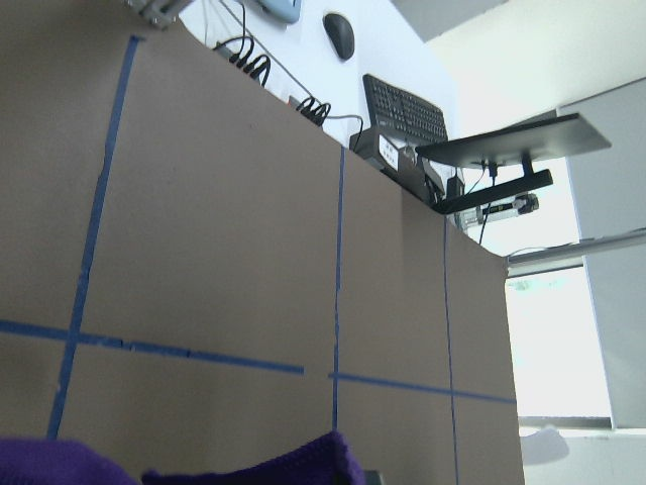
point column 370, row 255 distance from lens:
88.3 centimetres
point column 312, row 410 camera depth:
67.1 centimetres
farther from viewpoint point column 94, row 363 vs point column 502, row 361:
point column 502, row 361
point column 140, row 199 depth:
52.7 centimetres
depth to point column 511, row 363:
136.8 centimetres
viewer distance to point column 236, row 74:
69.6 centimetres
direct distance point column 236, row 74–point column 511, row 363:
112.4 centimetres
